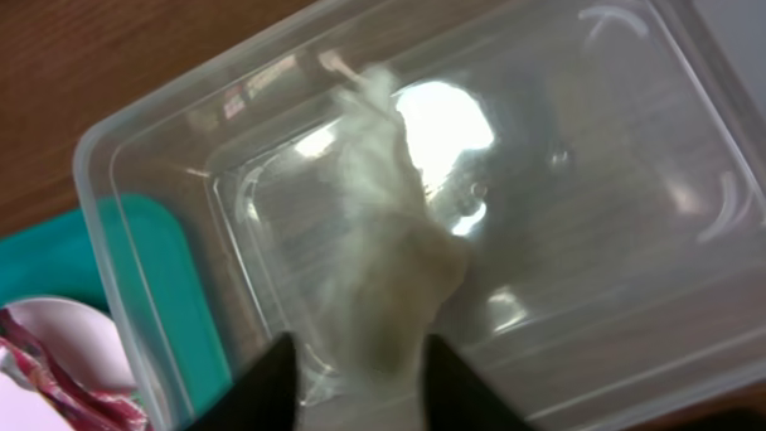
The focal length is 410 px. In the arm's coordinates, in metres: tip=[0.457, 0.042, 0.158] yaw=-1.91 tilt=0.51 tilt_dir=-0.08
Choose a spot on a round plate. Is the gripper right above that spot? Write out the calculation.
Round plate: at (3, 408)
Going straight down, the gripper lands at: (397, 278)
Offset right in the picture ≈ -0.274 m
Offset up in the picture ≈ -0.098 m
Picture right, in the arm's axes = (cos(yaw), sin(yaw)) = (cos(-1.91), sin(-1.91)) = (-0.333, -0.943)
Picture up, in the arm's axes = (-sin(yaw), cos(yaw)) = (0.943, -0.333)
Move = offset right * picture right + offset up * picture up = -0.274 * (-0.333, -0.943) + (-0.098) * (0.943, -0.333) = (-0.001, 0.291) m
New position = tip + move = (0.457, 0.042) + (-0.001, 0.291) = (0.456, 0.333) m
Length of the move = sqrt((-0.001)^2 + 0.291^2) = 0.291 m
Lined up (within 0.02 m)? 0.291 >= 0.02, so no
